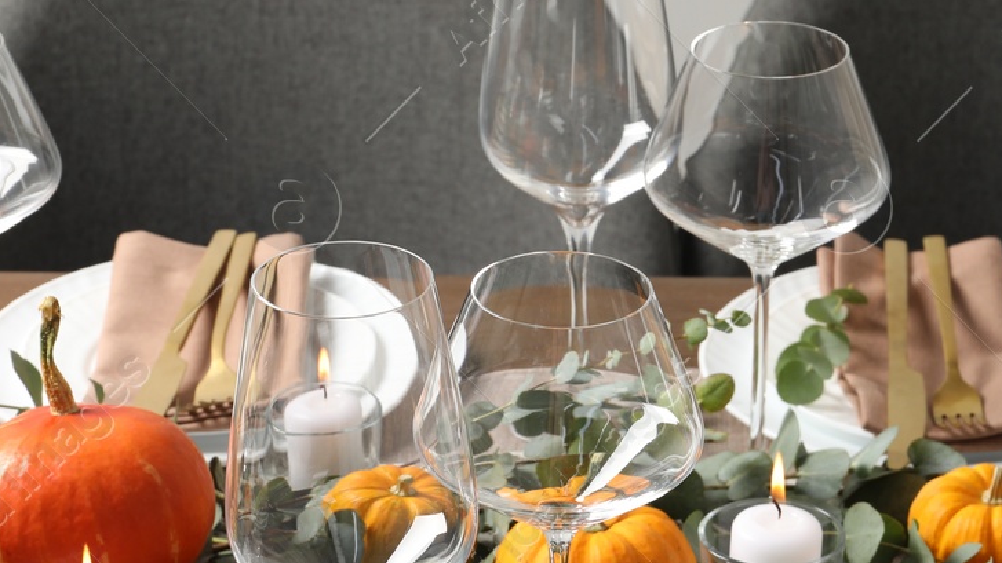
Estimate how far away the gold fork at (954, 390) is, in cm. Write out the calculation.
Edge pixels: (923, 238), (967, 433)
True size parallel to the image plane ≈ 13.0 cm
Size in pixels = √((967 − 923)² + (433 − 238)²) = 200 px
Focal length ≈ 1970 px
Depth = focal length × true size / size in pixels = 1970 × 13.0 / 200 = 128.1 cm
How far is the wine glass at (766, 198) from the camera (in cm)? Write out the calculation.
Edge pixels: (774, 21), (756, 440)
True size parallel to the image plane ≈ 25.0 cm
Size in pixels = √((774 − 756)² + (440 − 21)²) = 419 px
Depth = focal length × true size / size in pixels = 1970 × 25.0 / 419 = 117.5 cm
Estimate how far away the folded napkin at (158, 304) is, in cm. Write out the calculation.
Edge pixels: (117, 240), (302, 240)
True size parallel to the image plane ≈ 12.9 cm
Size in pixels = 302 − 117 = 185 px
Depth = focal length × true size / size in pixels = 1970 × 12.9 / 185 = 137.4 cm
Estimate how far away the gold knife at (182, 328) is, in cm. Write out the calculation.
Edge pixels: (236, 233), (147, 410)
True size parallel to the image plane ≈ 13.2 cm
Size in pixels = √((236 − 147)² + (410 − 233)²) = 198 px
Depth = focal length × true size / size in pixels = 1970 × 13.2 / 198 = 131.3 cm
